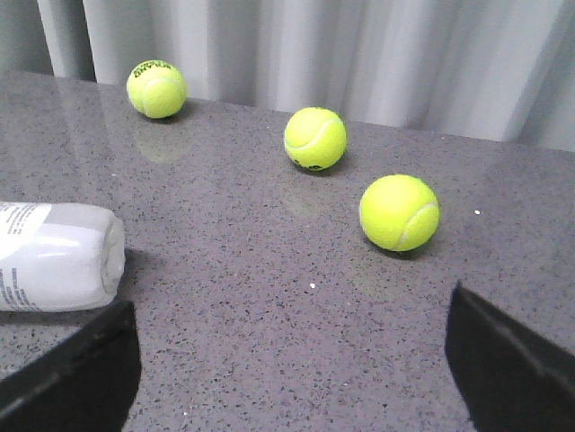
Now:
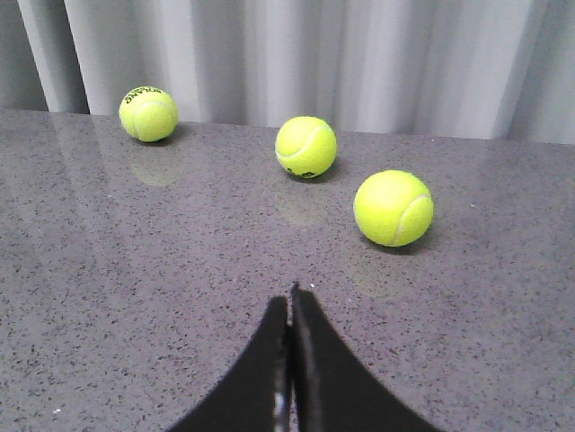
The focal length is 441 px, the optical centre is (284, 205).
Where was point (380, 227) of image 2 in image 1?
[384, 232]
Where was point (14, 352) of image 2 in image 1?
[15, 336]
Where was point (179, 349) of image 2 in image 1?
[177, 344]
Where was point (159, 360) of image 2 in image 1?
[158, 354]
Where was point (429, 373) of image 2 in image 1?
[423, 385]
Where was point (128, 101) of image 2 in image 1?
[137, 75]
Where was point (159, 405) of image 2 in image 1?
[156, 400]
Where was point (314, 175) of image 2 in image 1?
[320, 168]
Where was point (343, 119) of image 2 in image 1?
[354, 107]
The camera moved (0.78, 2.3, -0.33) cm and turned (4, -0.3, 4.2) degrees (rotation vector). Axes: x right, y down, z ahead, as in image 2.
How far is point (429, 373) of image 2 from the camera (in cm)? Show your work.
Same point in image 1: (423, 385)
Lens distortion: small
Corrected for the turn = (423, 385) rotated by (-4, 0.3, -4.2) degrees = (444, 411)
Parallax in y = 411 - 373 = 38 px
Pixels from centre = 411 - 205 = 206 px
Depth = (focal length * move down - pixels from centre * move ahead) / parallax = (441 * 2.3 - 206 * (-0.33)) / 38 = (1014.3 - (-67.98)) / 38 = 1082.28 / 38 = 28.5 cm
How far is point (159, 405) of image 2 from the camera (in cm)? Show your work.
Same point in image 1: (156, 400)
Lens distortion: small
Corrected for the turn = (156, 400) rotated by (-4, 0.3, -4.2) degrees = (170, 447)
Parallax in y = 447 - 405 = 42 px
Pixels from centre = 447 - 205 = 242 px
Depth = (focal length * move down - pixels from centre * move ahead) / parallax = (441 * 2.3 - 242 * (-0.33)) / 42 = (1014.3 - (-79.86)) / 42 = 1094.16 / 42 = 26.1 cm
